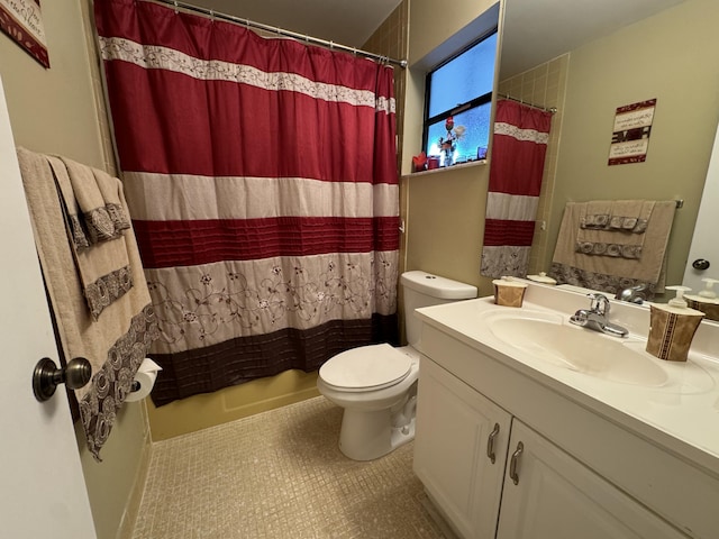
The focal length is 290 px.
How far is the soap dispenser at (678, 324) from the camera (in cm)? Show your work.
Opposite edges: (676, 285), (676, 362)
Actual span ≈ 19.9 cm
Span in pixels = 362 − 285 = 77 px
Distance = focal length × actual span ÷ span in pixels = 290 × 19.9 ÷ 77 = 74.9 cm
